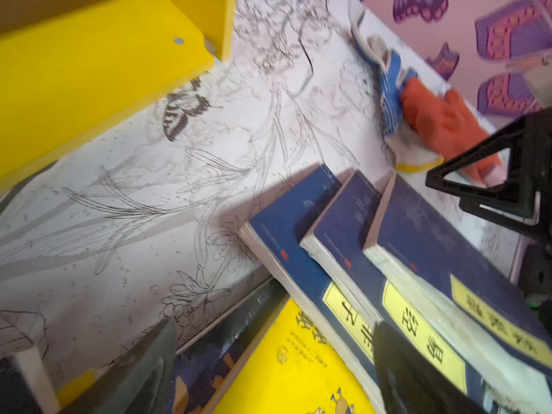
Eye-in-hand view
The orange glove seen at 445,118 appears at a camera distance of 298 mm.
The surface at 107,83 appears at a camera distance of 208 mm.
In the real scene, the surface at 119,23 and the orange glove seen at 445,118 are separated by 389 mm, point to point.
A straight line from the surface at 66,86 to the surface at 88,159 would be 64 mm long.
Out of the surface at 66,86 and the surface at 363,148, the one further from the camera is the surface at 363,148.
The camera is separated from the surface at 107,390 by 61 mm.
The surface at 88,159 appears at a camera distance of 195 mm.
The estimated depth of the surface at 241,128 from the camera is 247 mm.
